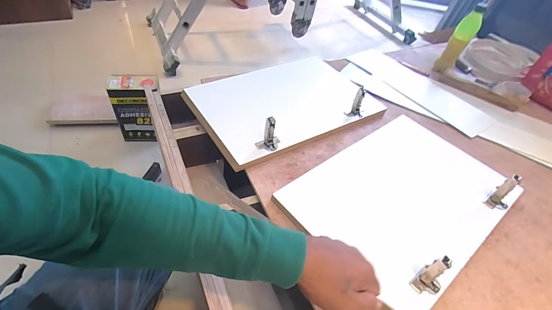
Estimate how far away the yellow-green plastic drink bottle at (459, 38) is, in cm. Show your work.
Edge pixels: (485, 3), (436, 72)
Physical size ≈ 28.1 cm
Size in pixels = √((485 - 436)² + (72 - 3)²) = 85 px
Focal length ≈ 280 px
Distance = focal length · physical size / size in pixels = 280 · 28.1 / 85 = 92.6 cm
